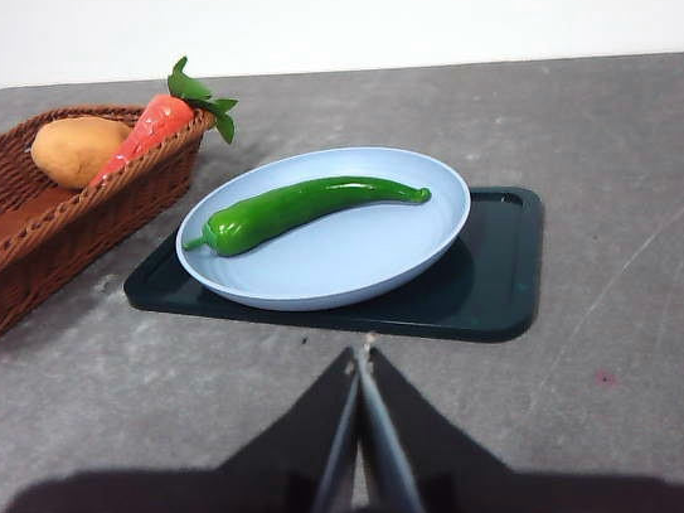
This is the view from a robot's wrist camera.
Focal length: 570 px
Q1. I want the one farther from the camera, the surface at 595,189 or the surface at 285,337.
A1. the surface at 595,189

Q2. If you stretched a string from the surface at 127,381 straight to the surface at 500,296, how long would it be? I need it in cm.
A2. 21.4 cm

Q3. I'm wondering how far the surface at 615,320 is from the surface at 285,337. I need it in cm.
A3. 18.1 cm

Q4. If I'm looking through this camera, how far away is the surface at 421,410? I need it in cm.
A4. 9.7 cm

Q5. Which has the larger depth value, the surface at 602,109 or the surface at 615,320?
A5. the surface at 602,109

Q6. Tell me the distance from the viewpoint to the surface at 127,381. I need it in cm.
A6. 31.8 cm

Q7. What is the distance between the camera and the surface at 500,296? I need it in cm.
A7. 32.4 cm

